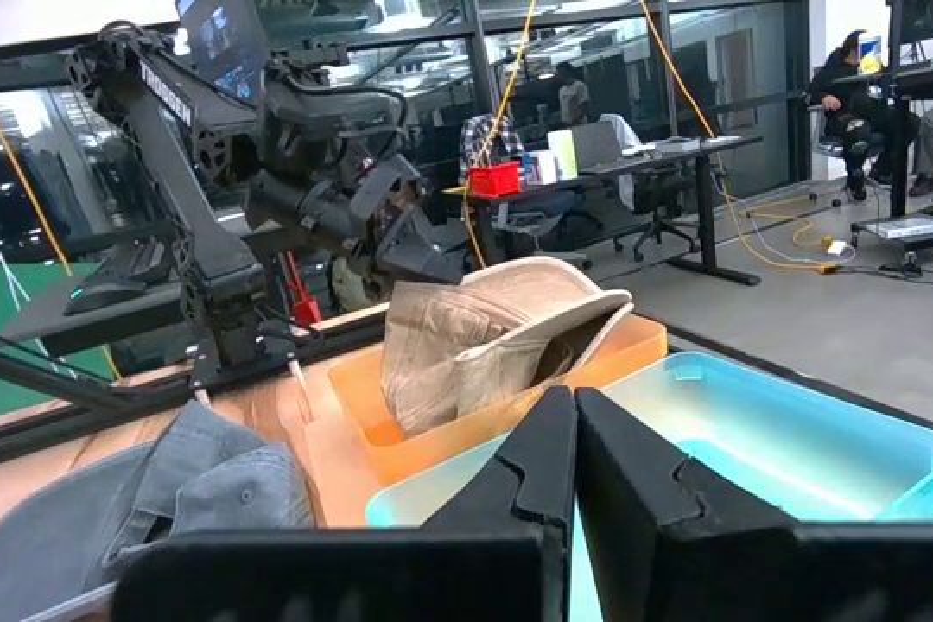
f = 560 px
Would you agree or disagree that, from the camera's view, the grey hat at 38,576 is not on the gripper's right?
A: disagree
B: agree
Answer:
B: agree
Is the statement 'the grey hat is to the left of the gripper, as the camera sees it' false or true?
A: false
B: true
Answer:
B: true
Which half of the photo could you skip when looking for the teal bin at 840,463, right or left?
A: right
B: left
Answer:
B: left
